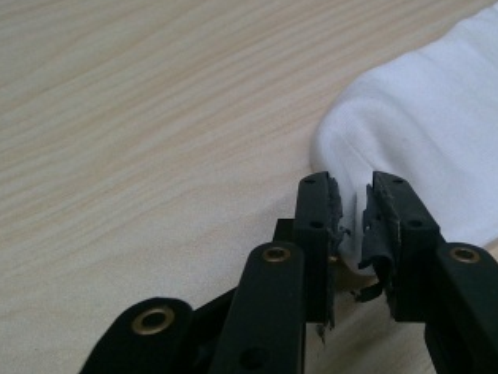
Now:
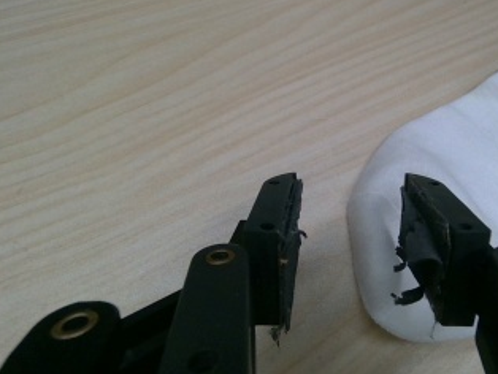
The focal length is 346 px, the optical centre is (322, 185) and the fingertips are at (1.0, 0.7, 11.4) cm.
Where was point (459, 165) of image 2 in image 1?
[421, 108]
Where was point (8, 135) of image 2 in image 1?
out of view
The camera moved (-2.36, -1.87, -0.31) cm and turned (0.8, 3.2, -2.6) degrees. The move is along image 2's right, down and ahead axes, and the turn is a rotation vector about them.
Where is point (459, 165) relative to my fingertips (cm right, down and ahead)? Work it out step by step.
Match in image 1: (421, 108)
Lens distortion: small
Without the rotation = (421, 108) rotated by (-0.8, -3.2, 2.6) degrees = (403, 118)
Parallax in x = 403 − 459 = -56 px
Pixels from centre = 403 − 322 = 81 px
Depth = (focal length × move right − pixels from centre × move ahead) / parallax = (346 × (-2.36) − 81 × (-0.31)) / (-56) = (-816.56 − (-25.11)) / (-56) = -791.45 / (-56) = 14.1 cm
Right of the camera = (x − centre x) × depth / focal length = (459 − 322) × 14.1 / 346 = 5.6 cm
Down from the camera = (y − centre y) × depth / focal length = (165 − 185) × 14.1 / 346 = -0.8 cm
From the fingertips = (right, down, depth) − fingertips = (5.6, -0.8, 14.1) − (1.0, 0.7, 11.4) = (4.6, -1.5, 2.7) cm
Between the fingers? no
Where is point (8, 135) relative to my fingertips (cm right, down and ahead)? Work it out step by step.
Match in image 1: out of view, so can't triangulate
Depth by eye ≈ 13.1 cm
Right of the camera = (x − centre x) × depth / focal length = (8 − 322) × 13.1 / 346 = -11.9 cm
Down from the camera = (y − centre y) × depth / focal length = (135 − 185) × 13.1 / 346 = -1.9 cm
From the fingertips = (right, down, depth) − fingertips = (-11.9, -1.9, 13.1) − (1.0, 0.7, 11.4) = (-12.9, -2.6, 1.7) cm
Between the fingers? no
